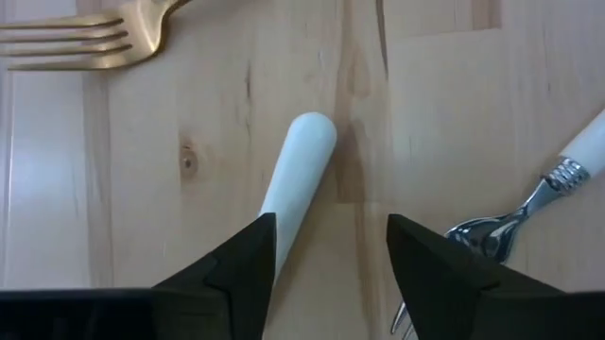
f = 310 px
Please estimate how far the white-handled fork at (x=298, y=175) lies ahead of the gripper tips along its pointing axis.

~10 mm

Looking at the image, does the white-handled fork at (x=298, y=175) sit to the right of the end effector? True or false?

False

